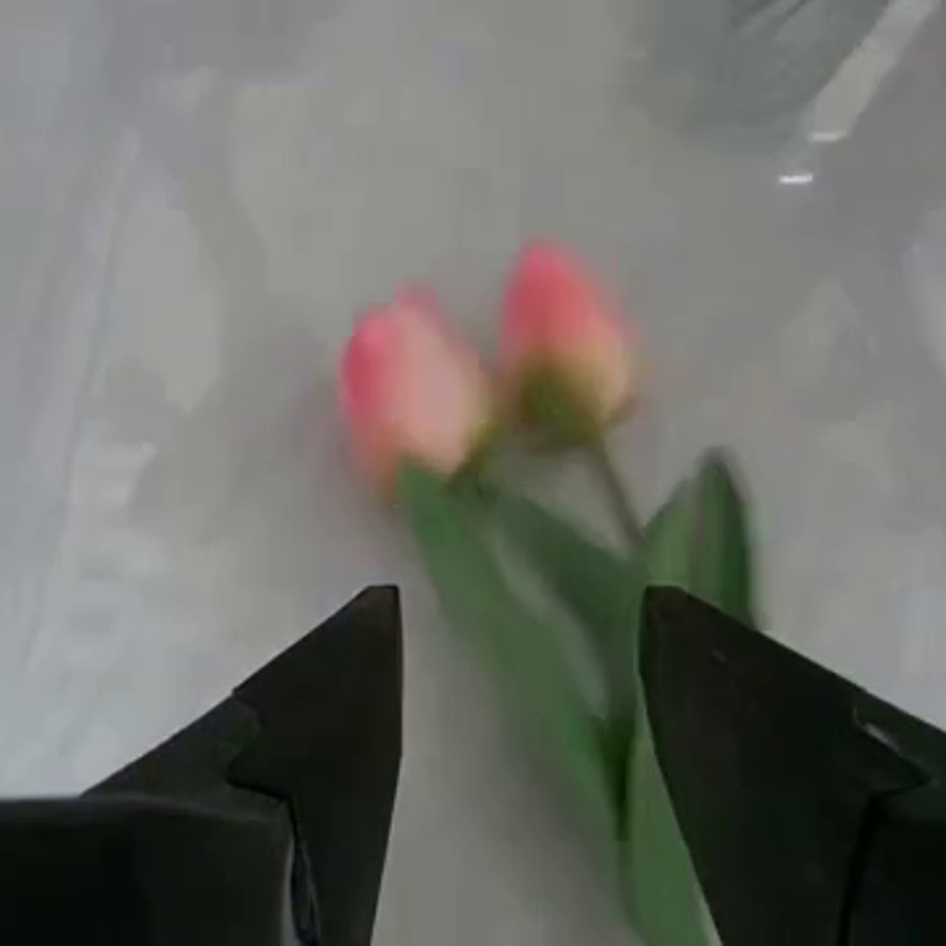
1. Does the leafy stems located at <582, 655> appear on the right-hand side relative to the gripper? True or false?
true
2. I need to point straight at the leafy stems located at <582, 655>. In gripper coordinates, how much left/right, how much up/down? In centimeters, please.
right: 2.0 and down: 4.5
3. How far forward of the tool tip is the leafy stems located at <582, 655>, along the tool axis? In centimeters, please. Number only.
6.8
